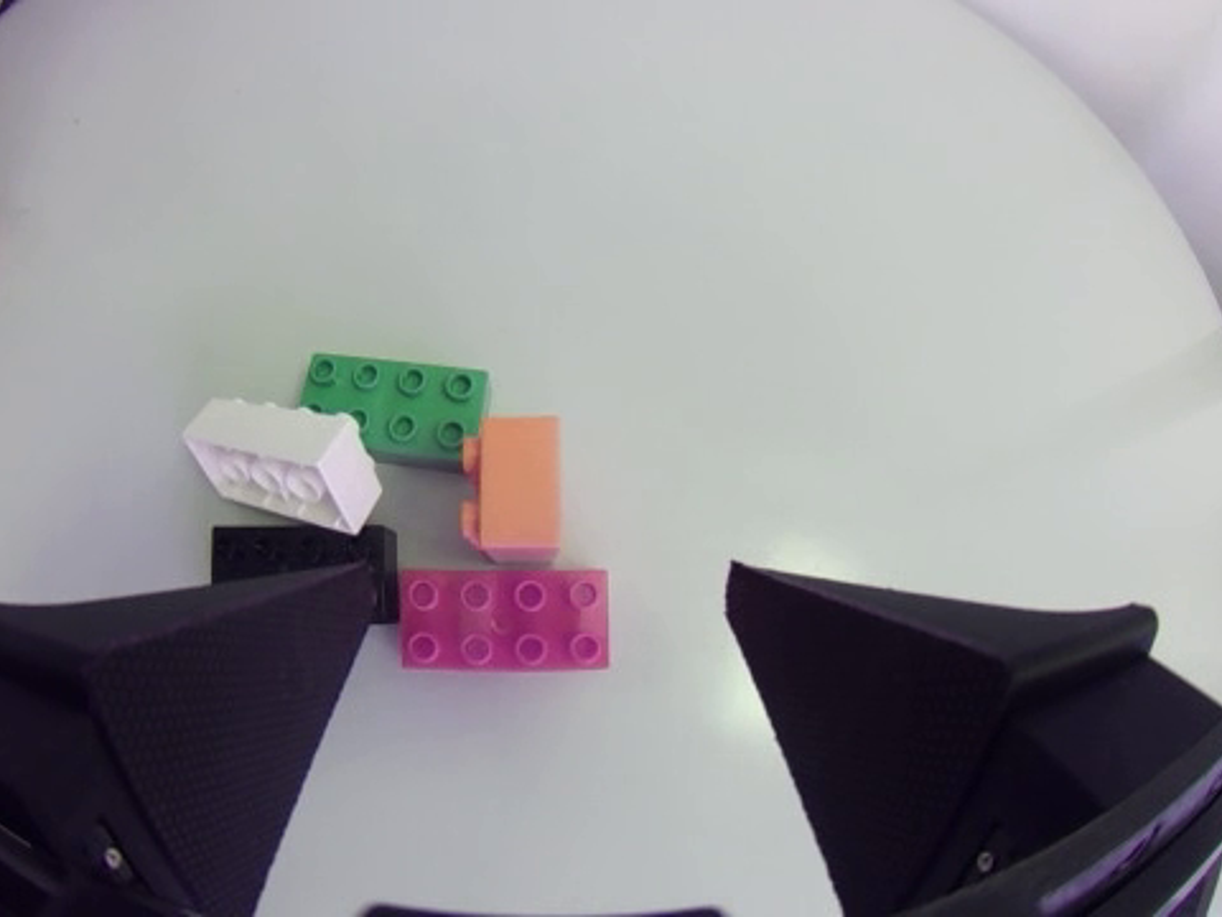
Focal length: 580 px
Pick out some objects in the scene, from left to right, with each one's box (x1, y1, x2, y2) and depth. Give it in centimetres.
- white toy brick: [183, 400, 382, 535], 14.8 cm
- green toy brick: [300, 354, 489, 471], 18.2 cm
- magenta toy brick: [400, 571, 608, 670], 16.5 cm
- orange toy brick: [461, 415, 560, 563], 13.5 cm

